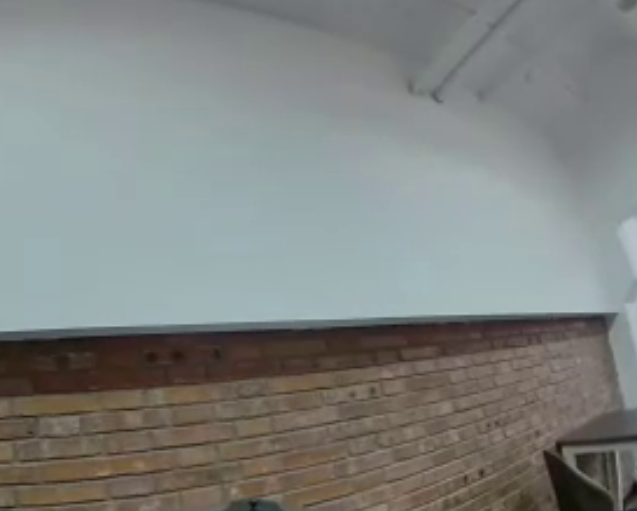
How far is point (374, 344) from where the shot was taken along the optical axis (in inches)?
50.57

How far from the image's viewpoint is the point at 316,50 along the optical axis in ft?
6.022

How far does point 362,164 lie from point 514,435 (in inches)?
55.99

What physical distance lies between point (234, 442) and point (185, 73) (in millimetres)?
1361

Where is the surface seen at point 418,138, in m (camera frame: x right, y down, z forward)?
(0.523, -0.609, 1.857)

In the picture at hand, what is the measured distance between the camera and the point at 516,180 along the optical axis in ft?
7.533

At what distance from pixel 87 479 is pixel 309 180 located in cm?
119.5

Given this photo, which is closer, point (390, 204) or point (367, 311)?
point (367, 311)

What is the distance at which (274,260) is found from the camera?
1072 mm

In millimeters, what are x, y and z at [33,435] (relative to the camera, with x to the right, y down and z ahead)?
(-724, 437, 636)

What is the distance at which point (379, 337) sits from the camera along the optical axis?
1309 mm

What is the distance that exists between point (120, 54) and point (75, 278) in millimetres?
973

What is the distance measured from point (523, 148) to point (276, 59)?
2087mm

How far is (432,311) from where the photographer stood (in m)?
1.313

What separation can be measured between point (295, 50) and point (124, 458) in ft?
6.281

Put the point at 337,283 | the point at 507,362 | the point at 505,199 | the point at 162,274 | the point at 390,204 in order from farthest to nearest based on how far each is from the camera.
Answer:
the point at 505,199 > the point at 507,362 > the point at 390,204 > the point at 337,283 > the point at 162,274

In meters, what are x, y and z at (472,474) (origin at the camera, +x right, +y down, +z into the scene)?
(0.674, 0.864, 1.248)

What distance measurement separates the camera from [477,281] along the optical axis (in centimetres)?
154.4

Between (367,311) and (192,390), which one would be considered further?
(367,311)

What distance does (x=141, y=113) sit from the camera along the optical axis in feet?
3.637

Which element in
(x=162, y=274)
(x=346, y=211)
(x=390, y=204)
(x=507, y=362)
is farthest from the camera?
(x=507, y=362)

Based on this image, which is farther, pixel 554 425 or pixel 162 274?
pixel 554 425

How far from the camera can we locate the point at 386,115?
181.2cm
